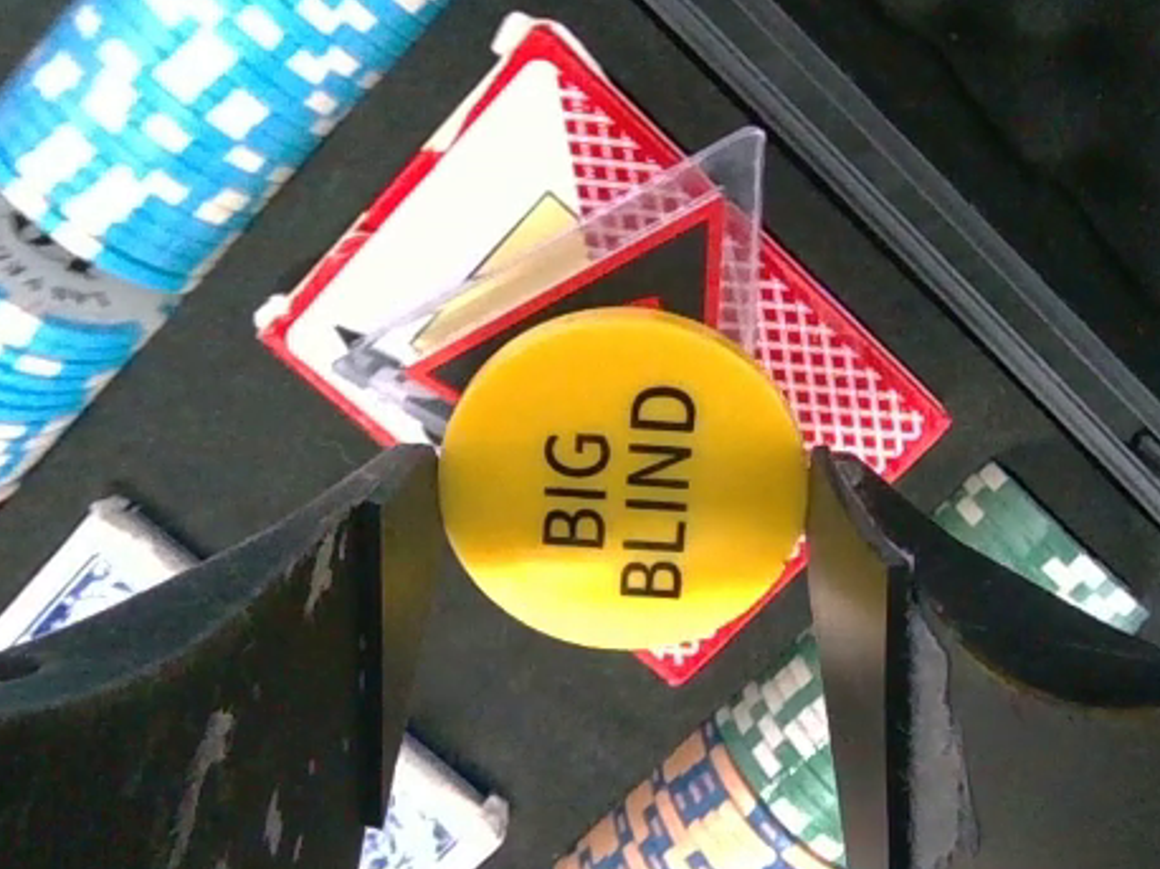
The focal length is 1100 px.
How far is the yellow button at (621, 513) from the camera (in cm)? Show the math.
Actual size ≈ 4.7 cm
Edge pixels: (621, 307), (621, 647)
Size in the image = 647 - 307 = 340 px
Depth = focal length · actual size / size in the image = 1100 · 4.7 / 340 = 15.2 cm
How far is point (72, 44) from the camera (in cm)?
15.3
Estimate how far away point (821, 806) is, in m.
0.182
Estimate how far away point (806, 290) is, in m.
0.171
